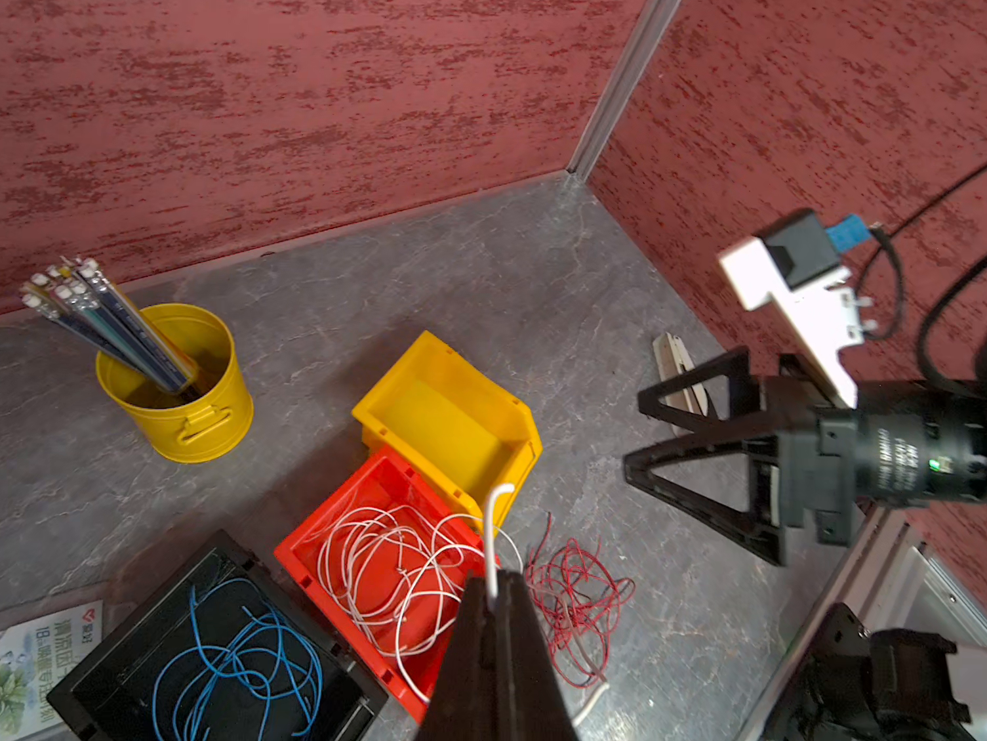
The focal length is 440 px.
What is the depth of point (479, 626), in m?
0.077
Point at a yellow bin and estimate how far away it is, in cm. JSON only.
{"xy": [436, 409], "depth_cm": 52.4}
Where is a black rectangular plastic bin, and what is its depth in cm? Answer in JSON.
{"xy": [100, 699], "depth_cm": 29.4}
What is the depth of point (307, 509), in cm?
43.4
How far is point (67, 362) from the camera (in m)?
0.434
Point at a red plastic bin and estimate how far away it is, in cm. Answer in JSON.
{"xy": [388, 486], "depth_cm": 44.6}
